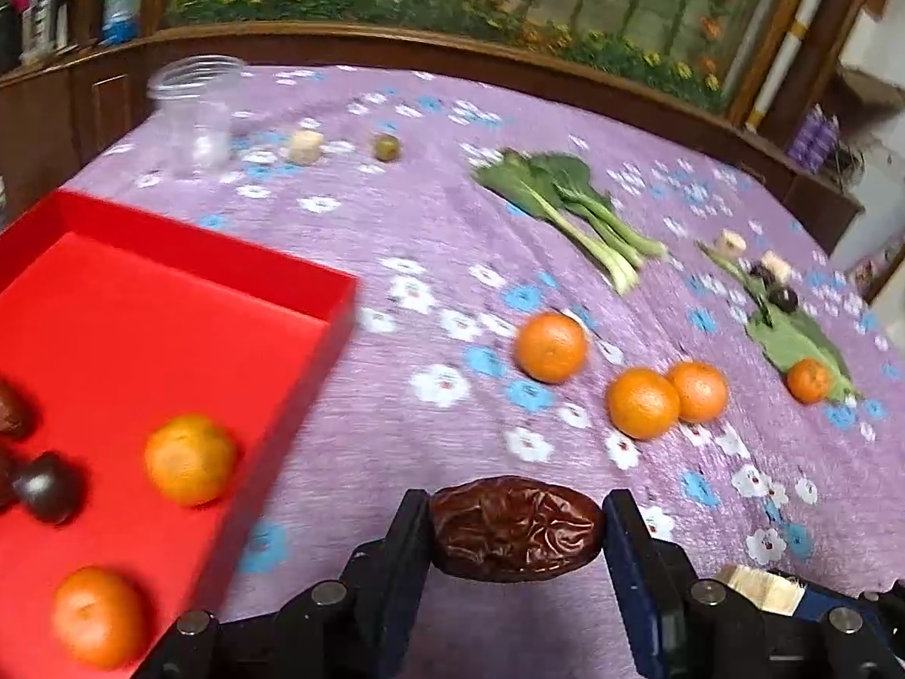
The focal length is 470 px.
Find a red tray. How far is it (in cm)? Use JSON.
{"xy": [125, 319], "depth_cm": 17.7}
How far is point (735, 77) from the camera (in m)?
1.175
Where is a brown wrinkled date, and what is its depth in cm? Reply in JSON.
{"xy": [496, 527], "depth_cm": 10.6}
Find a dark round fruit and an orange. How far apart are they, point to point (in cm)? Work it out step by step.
Dark round fruit: at (783, 299), depth ≈ 36.4 cm
Orange: at (642, 403), depth ≈ 21.4 cm
Offset across the image ≈ 19.2 cm
Depth offset = 36.4 - 21.4 = 15.0 cm
Total distance = sqrt(offset across the image^2 + depth offset^2) = sqrt(19.2^2 + 15.0^2) = 24.4 cm
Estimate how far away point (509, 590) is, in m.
0.162
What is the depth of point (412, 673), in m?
0.131
